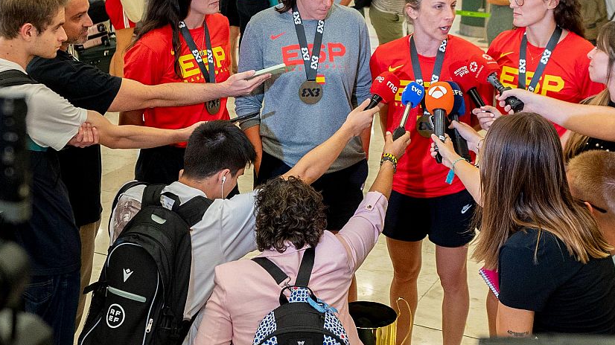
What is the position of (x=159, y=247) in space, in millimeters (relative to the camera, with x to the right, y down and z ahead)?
(-427, 220, 2558)

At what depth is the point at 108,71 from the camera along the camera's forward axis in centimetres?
578

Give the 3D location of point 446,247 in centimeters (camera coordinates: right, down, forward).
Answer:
(58, 31, 357)

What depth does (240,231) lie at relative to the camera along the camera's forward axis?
9.24 feet

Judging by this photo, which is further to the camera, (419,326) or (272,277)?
(419,326)

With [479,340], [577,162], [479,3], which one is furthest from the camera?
[479,3]

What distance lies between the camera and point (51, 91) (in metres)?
2.97

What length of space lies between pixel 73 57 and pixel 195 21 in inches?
23.6

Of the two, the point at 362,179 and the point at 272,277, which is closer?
the point at 272,277

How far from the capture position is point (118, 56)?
492 cm

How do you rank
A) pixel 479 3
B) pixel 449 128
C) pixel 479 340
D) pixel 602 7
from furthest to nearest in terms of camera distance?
pixel 479 3 > pixel 602 7 > pixel 449 128 > pixel 479 340

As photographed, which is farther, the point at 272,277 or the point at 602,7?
the point at 602,7

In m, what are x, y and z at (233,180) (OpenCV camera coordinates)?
(-0.25, 0.03, 2.96)

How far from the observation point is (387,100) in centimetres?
374

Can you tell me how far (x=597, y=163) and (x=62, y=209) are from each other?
1804 mm

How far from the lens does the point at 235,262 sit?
254 centimetres

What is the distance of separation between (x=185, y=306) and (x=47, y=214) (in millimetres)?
629

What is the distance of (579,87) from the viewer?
3.69 meters

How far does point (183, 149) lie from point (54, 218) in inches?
37.2

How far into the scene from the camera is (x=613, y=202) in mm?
2653

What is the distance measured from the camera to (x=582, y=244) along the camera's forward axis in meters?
2.30

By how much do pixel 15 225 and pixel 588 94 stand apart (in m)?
2.39

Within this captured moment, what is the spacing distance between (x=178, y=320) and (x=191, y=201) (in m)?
0.38
